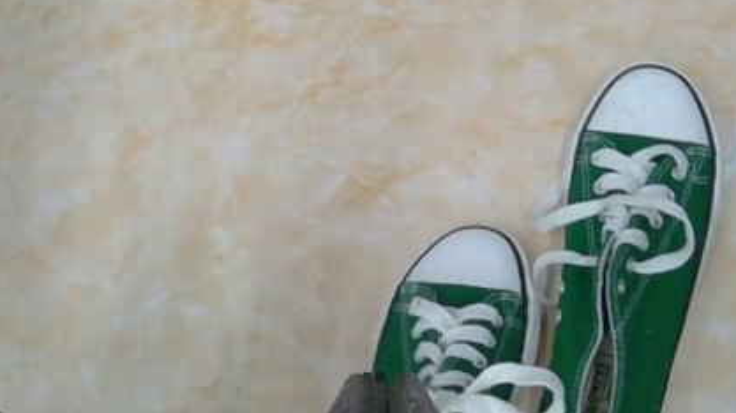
In real life, the bigger of the white toe cap at pixel (646, 105) and the green shoe at pixel (638, 216) is the green shoe.
Toward the green shoe at pixel (638, 216), the white toe cap at pixel (646, 105) must move in the image in this vertical direction: down.
